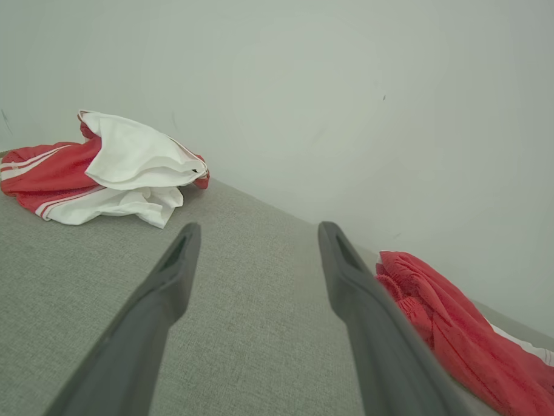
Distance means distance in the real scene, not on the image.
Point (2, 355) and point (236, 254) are 22 cm apart.
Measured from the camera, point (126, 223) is 31 cm away.
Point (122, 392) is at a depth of 5 cm.
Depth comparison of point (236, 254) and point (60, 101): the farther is point (60, 101).
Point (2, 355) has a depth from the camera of 18 cm.
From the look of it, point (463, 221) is 68 cm from the camera.
